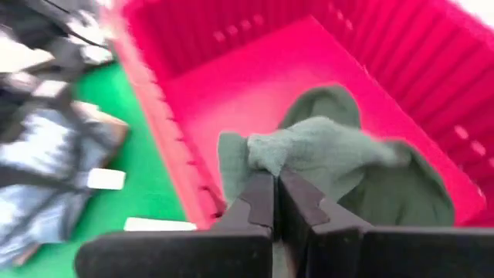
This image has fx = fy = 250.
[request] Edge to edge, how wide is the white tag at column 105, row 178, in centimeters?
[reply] approx. 3.6 cm
